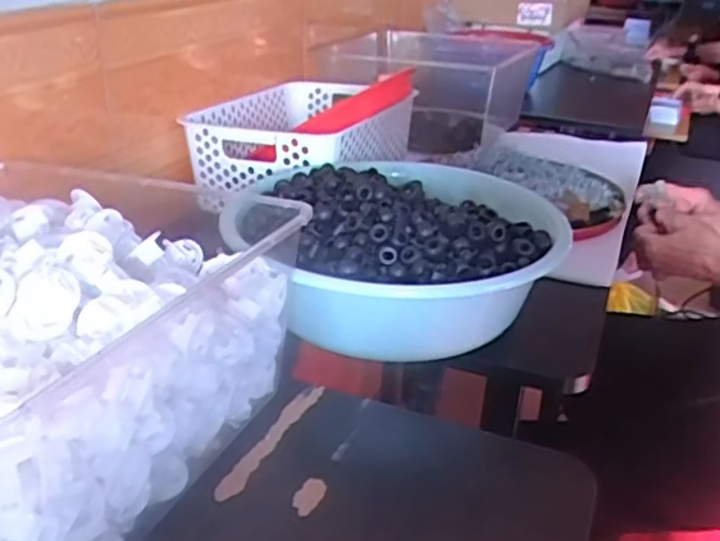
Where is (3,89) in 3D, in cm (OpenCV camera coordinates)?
(-30.0, -15.3, 61.3)

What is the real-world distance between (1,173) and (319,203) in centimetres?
26.6

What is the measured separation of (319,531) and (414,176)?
0.436m

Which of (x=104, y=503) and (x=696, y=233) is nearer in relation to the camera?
(x=104, y=503)

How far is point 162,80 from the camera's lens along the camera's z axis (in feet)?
2.706

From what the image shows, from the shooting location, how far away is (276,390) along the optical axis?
1.800 feet

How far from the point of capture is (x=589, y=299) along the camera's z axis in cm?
74.4

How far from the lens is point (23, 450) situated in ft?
1.073

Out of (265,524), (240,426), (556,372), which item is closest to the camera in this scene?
(265,524)

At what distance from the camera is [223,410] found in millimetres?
476

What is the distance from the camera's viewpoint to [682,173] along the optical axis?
2.361 metres

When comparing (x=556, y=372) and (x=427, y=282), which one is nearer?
(x=427, y=282)

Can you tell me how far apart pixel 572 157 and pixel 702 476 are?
628 mm

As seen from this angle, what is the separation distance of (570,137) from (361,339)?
0.794 meters

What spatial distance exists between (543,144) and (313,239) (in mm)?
787

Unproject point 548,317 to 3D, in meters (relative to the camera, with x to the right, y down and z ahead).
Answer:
(0.171, 0.042, 0.658)

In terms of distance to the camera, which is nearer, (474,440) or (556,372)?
(474,440)

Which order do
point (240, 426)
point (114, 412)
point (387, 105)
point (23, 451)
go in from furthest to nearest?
point (387, 105), point (240, 426), point (114, 412), point (23, 451)

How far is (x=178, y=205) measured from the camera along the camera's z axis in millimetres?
575

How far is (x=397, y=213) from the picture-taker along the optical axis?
0.599 m

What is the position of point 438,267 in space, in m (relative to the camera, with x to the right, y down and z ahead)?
(0.061, -0.002, 0.560)

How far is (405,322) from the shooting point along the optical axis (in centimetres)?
55.1

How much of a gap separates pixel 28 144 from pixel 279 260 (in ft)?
0.892
